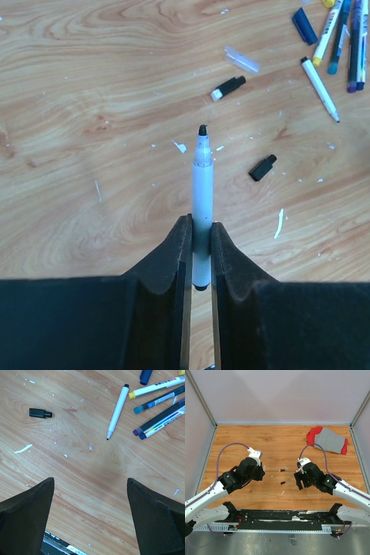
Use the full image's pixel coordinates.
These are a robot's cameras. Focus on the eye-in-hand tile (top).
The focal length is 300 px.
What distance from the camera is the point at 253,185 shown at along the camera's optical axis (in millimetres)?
326

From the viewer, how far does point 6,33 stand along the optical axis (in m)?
0.29

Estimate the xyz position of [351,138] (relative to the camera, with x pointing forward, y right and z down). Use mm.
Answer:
(348, 199, -56)

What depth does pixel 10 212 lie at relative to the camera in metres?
0.29

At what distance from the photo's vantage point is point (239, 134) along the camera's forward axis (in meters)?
0.33

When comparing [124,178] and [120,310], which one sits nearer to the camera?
[120,310]

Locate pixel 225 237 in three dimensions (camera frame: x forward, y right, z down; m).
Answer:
(0.114, 0.016, 0.020)

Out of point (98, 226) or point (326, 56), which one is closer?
point (98, 226)

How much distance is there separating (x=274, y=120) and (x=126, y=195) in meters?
0.18

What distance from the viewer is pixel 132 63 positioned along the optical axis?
0.31 meters

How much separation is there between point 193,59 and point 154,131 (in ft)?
0.29

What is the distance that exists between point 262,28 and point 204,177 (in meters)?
0.28

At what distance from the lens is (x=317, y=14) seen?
1.139ft

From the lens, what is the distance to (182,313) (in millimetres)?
100

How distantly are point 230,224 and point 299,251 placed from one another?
8.8cm

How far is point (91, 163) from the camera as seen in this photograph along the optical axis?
0.985 ft

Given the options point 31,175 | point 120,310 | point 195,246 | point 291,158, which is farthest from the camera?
point 291,158

